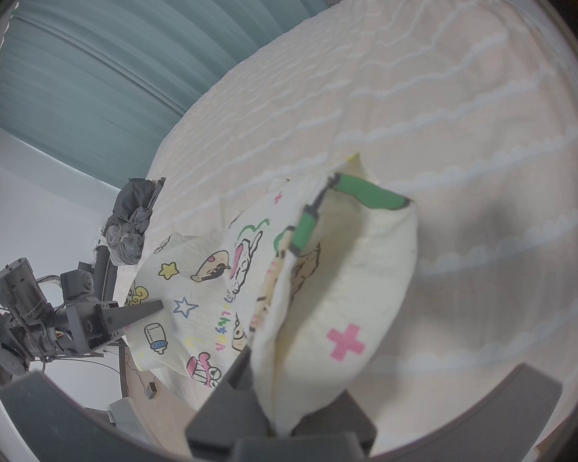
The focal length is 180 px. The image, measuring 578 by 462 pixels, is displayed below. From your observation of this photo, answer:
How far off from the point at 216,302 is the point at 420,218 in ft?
0.791

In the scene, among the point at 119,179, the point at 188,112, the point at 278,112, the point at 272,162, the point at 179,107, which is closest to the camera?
the point at 272,162

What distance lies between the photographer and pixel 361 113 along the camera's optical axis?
0.197 metres

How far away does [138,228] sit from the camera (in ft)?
1.834

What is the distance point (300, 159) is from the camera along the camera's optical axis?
9.18 inches

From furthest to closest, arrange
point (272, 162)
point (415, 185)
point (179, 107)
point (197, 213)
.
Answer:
point (179, 107) → point (197, 213) → point (272, 162) → point (415, 185)

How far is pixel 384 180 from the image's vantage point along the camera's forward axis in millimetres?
164

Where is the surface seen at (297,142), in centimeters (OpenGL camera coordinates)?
(1.5, 13.2, -24.7)

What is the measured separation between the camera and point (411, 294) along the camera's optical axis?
0.124 metres

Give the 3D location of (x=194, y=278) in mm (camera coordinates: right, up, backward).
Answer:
(-120, -61, -202)

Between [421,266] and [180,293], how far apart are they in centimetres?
24.3

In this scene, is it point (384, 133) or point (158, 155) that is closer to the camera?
point (384, 133)

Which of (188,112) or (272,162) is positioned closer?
(272,162)

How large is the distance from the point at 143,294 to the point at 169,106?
169.2 cm

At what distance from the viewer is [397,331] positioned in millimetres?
119

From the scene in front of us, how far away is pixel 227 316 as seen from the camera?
7.68 inches

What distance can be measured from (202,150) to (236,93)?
0.266 m

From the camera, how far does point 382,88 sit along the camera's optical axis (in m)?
0.189

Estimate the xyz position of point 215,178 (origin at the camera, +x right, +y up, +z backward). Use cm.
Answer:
(-15.7, 11.4, -35.1)

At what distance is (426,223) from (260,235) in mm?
142

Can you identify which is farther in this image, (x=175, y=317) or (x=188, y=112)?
(x=188, y=112)

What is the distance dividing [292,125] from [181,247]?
26.1 cm

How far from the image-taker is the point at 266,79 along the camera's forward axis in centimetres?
42.0
